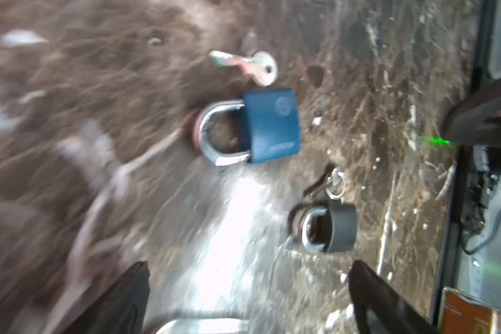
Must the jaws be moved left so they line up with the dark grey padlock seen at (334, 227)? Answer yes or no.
No

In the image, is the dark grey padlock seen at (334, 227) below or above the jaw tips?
Above

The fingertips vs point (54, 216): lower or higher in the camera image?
Lower

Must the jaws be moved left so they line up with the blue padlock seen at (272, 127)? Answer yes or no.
No

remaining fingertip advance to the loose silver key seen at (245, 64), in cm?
8.0 centimetres

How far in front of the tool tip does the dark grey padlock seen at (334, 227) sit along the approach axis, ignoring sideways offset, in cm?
5.3 centimetres

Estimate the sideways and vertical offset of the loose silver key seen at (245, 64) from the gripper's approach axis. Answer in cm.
Right 0.1 centimetres and up 6.4 centimetres

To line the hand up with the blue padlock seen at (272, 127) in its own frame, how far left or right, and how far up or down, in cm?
Right 1.6 centimetres and up 3.6 centimetres

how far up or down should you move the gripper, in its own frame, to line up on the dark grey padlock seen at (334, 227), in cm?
Down 3.1 centimetres

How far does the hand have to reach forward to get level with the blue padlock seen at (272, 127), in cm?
5.7 centimetres

